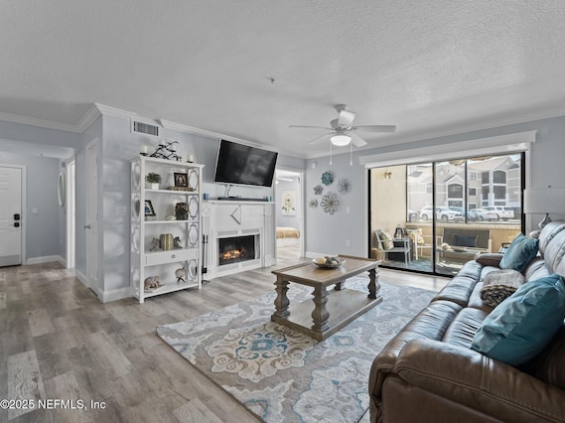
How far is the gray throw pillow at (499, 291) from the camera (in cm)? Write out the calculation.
Edges: (482, 304), (522, 274)
Physical size ≈ 35.7 cm
Apparent size = √((522 − 482)² + (304 − 274)²) = 50 px
Focal length ≈ 270 px
Depth = focal length × physical size ÷ apparent size = 270 × 35.7 ÷ 50 = 192.8 cm
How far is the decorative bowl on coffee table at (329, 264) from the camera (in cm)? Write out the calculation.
Edges: (311, 261), (344, 261)
Physical size ≈ 35.0 cm
Apparent size = 344 − 311 = 33 px
Depth = focal length × physical size ÷ apparent size = 270 × 35.0 ÷ 33 = 286.4 cm
